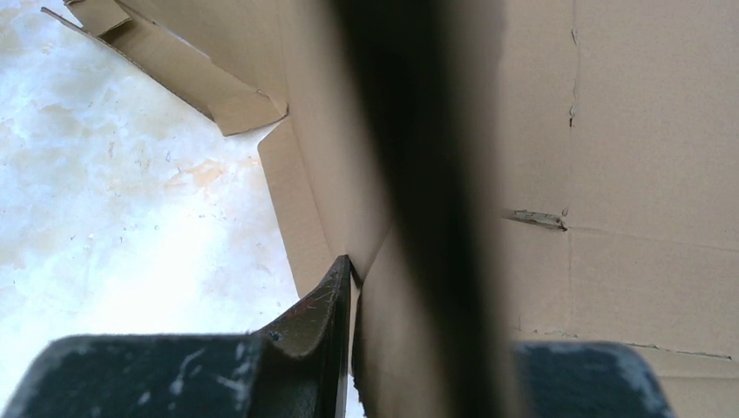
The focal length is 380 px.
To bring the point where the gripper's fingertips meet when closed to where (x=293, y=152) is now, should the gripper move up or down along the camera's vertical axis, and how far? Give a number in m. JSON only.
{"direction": "up", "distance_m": 0.059}

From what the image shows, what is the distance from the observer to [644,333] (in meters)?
0.191

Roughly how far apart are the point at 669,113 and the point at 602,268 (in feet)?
0.350

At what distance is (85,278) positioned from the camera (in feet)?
0.744

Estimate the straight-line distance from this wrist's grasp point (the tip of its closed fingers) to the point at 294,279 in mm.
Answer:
90

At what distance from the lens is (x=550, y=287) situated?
0.635ft

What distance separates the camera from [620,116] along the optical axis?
0.726ft

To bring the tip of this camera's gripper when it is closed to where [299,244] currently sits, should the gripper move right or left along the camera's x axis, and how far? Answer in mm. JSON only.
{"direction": "left", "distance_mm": 39}

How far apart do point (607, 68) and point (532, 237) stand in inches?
4.76

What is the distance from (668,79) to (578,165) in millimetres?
84

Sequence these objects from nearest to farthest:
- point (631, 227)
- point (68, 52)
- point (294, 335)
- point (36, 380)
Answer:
1. point (36, 380)
2. point (294, 335)
3. point (631, 227)
4. point (68, 52)

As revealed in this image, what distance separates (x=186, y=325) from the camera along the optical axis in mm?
220

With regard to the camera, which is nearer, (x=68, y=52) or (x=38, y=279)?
(x=38, y=279)

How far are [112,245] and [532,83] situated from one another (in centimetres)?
27.2

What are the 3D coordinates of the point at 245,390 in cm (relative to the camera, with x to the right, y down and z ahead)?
(-1.1, 1.6, 3.3)

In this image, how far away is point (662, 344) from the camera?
0.190m

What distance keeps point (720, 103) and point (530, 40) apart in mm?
120

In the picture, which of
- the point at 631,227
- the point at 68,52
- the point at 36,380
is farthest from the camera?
the point at 68,52

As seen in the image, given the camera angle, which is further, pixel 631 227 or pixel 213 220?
pixel 213 220

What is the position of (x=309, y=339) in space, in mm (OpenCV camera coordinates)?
(-12, 25, 72)

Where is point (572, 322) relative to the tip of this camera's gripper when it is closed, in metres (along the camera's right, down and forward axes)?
(0.108, 0.036, 0.042)

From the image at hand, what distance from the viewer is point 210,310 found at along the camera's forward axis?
0.729 ft

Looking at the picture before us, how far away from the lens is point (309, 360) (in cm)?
4.8

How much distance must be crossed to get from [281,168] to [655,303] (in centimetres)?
22.5

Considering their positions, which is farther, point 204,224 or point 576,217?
point 204,224

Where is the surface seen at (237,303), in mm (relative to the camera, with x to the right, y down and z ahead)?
(-79, 55, 223)

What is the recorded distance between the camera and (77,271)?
228 mm
